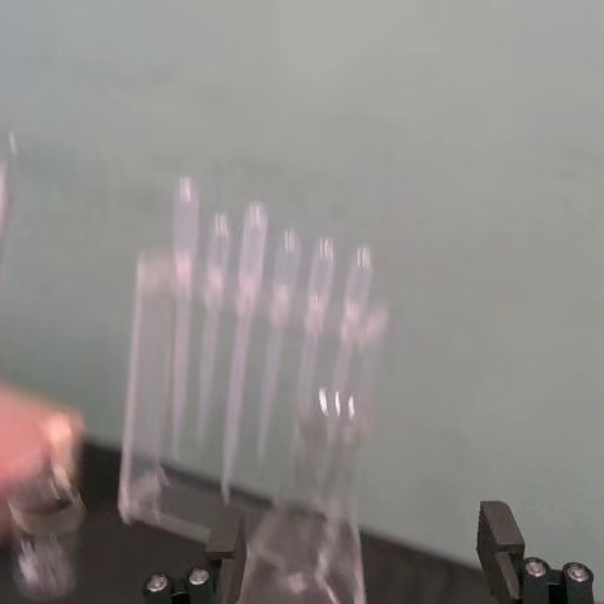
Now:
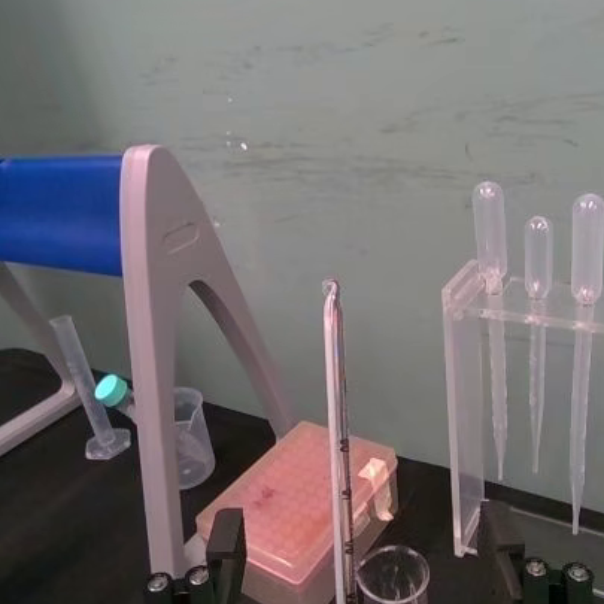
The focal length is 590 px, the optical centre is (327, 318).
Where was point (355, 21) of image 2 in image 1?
[142, 58]
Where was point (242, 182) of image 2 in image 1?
[0, 173]
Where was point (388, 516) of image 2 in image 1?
[63, 473]
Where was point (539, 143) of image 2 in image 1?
[274, 201]
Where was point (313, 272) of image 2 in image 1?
[57, 277]
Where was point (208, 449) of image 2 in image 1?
out of view
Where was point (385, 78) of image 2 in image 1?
[159, 113]
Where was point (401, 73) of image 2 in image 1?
[173, 114]
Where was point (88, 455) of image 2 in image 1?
out of view
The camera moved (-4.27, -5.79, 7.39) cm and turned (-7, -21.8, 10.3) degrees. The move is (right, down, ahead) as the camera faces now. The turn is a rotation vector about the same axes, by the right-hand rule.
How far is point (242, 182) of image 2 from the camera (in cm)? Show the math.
Match in image 1: (0, 173)
Lens distortion: small
Corrected for the turn = (0, 173) rotated by (7, 21.8, -10.3) degrees = (223, 154)
Disparity in y = 154 - 182 = -28 px
Pixels from centre = 154 - 318 = -164 px
Depth = (focal length × move down - pixels from centre × move ahead) / disparity = (590 × (-5.79) - (-164) × 7.39) / (-28) = (-3416.1 - (-1211.96)) / (-28) = -2204.14 / (-28) = 78.7 cm
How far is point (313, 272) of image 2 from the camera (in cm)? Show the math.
Match in image 1: (57, 277)
Lens distortion: small
Corrected for the turn = (57, 277) rotated by (7, 21.8, -10.3) degrees = (287, 236)
Disparity in y = 236 - 272 = -36 px
Pixels from centre = 236 - 318 = -82 px
Depth = (focal length × move down - pixels from centre × move ahead) / disparity = (590 × (-5.79) - (-82) × 7.39) / (-36) = (-3416.1 - (-605.98)) / (-36) = -2810.12 / (-36) = 78.1 cm
